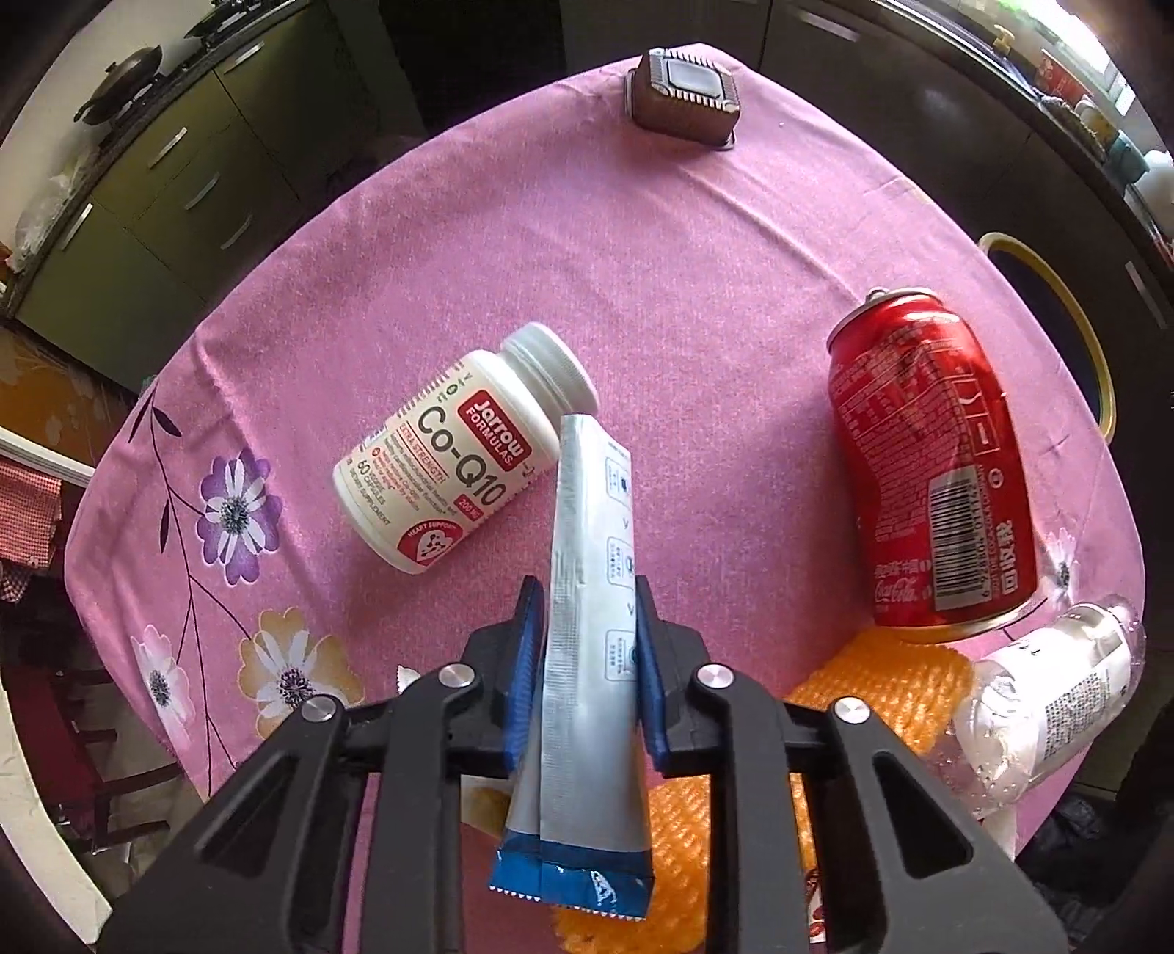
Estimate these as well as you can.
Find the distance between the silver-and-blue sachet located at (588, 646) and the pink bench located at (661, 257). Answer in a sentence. distance from the silver-and-blue sachet located at (588, 646) to the pink bench located at (661, 257) is roughly 16.8cm
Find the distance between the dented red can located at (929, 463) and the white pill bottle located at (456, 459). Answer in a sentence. distance from the dented red can located at (929, 463) to the white pill bottle located at (456, 459) is roughly 13.8cm
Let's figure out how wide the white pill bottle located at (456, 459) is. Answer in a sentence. The white pill bottle located at (456, 459) is approximately 4.2cm in width.
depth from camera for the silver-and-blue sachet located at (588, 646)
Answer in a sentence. By my estimate, the silver-and-blue sachet located at (588, 646) is 8.9cm from the camera.
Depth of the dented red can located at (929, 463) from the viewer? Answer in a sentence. From the lens, the dented red can located at (929, 463) is about 10.4cm away.
